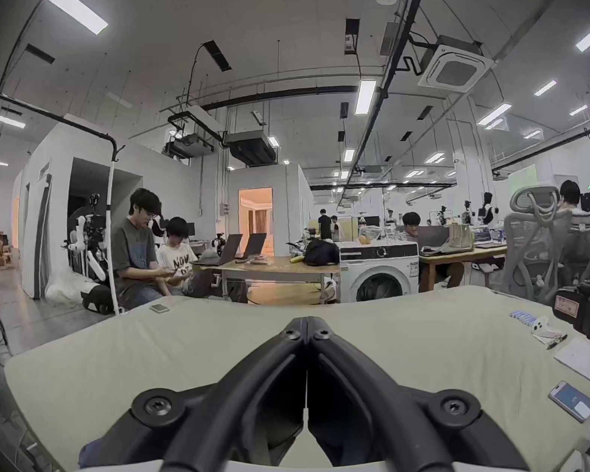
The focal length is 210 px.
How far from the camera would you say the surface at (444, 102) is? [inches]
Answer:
196.2 inches
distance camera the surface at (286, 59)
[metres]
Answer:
4.070 metres
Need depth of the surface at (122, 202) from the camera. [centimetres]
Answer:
404.2 centimetres
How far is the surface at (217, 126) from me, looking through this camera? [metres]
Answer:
4.292 metres
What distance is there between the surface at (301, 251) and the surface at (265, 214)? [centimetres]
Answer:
508.5 centimetres
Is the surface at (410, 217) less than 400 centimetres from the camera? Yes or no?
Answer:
Yes
